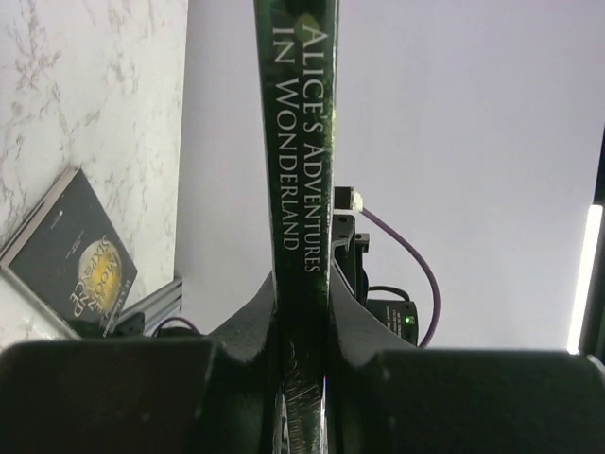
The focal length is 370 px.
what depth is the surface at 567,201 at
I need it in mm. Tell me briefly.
Measured from the camera, the surface at 567,201 is 824 millimeters away.
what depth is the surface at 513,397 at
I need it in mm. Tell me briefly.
Measured from the camera, the surface at 513,397 is 31 millimeters away.
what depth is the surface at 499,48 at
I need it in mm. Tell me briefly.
Measured from the camera, the surface at 499,48 is 793 millimeters away.
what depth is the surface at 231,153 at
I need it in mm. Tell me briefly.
Measured from the camera, the surface at 231,153 is 835 millimeters away.
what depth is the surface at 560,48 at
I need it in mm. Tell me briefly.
Measured from the camera, the surface at 560,48 is 788 millimeters away.
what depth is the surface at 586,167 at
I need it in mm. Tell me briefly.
Measured from the camera, the surface at 586,167 is 814 millimeters away.
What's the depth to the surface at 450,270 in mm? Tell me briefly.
Looking through the camera, the surface at 450,270 is about 852 millimeters away.
